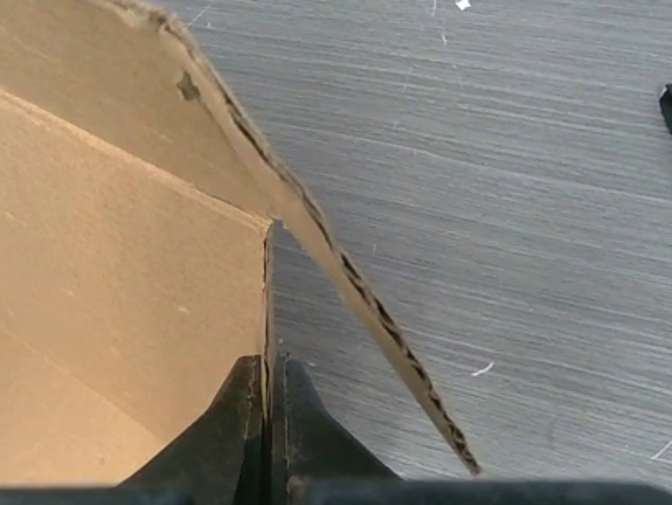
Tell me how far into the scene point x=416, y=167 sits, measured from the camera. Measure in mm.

roughly 368 mm

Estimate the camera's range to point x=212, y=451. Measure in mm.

roughly 88 mm

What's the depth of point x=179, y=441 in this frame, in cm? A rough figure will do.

roughly 9 cm

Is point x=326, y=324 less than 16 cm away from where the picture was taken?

no

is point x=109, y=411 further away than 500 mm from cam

no

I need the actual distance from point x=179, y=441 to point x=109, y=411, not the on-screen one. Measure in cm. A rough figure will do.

roughly 28 cm

